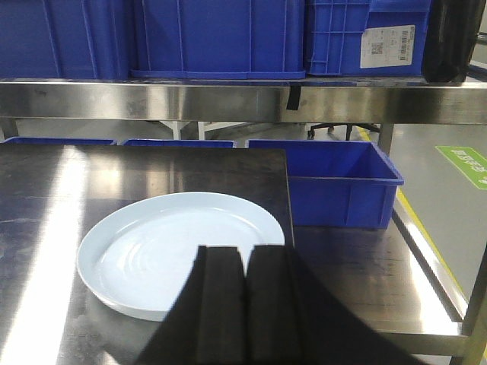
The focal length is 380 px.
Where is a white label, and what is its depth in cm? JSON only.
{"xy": [386, 46], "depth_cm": 73.0}
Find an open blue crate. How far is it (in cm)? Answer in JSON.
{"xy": [342, 182], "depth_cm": 109.7}
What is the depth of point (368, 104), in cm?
57.5
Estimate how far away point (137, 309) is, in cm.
27.4
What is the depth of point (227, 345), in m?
0.077
